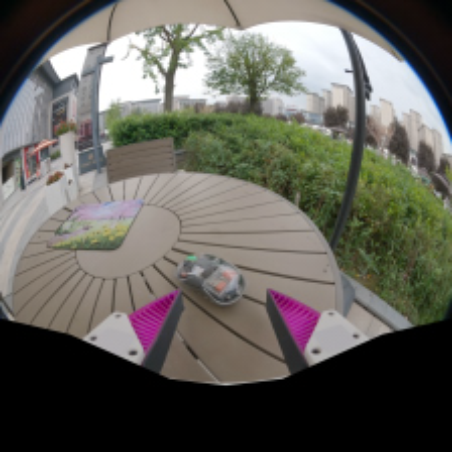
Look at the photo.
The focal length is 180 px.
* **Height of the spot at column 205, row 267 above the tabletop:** 28 millimetres.
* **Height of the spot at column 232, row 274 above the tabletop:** 28 millimetres.
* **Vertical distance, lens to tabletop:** 205 millimetres.
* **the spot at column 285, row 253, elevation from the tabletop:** 0 millimetres.
